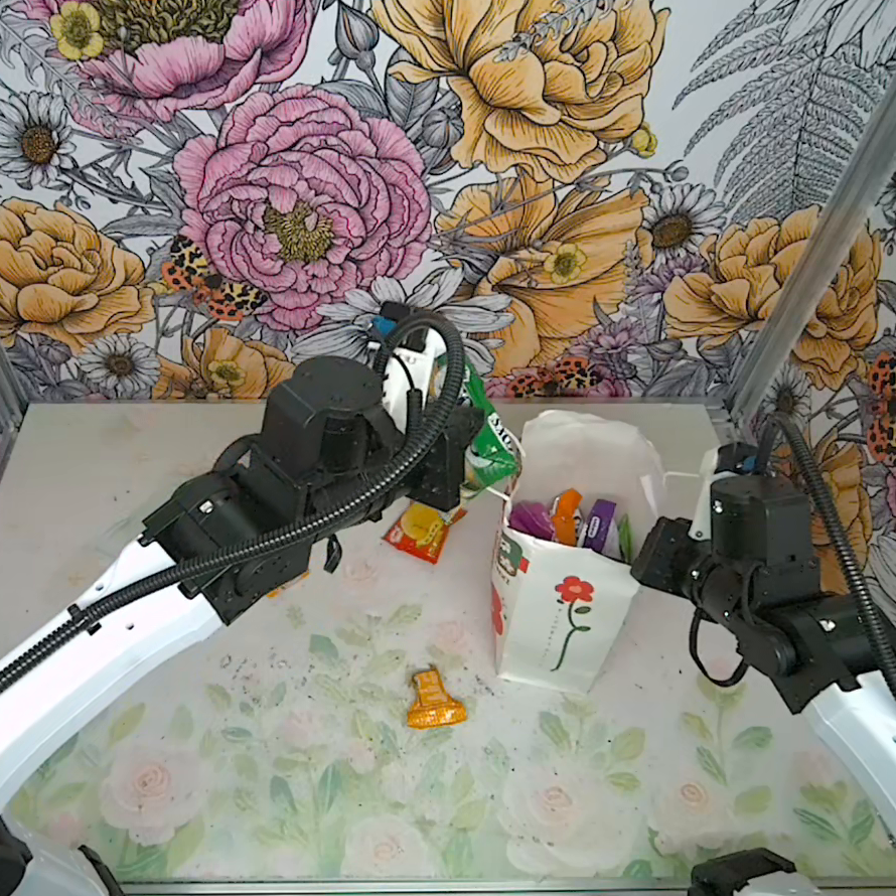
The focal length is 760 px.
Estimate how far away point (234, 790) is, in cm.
85.1
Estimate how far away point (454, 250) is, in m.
1.056
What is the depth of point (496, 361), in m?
1.217
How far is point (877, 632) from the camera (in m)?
0.470
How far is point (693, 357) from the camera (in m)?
1.221
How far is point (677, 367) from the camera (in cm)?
123.7
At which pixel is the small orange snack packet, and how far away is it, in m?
(433, 708), 0.899 m
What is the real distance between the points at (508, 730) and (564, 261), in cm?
63.8
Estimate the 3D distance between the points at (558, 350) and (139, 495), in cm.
67.8
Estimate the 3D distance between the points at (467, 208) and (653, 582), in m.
0.565
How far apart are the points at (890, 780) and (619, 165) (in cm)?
76.1
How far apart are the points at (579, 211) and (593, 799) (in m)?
0.730
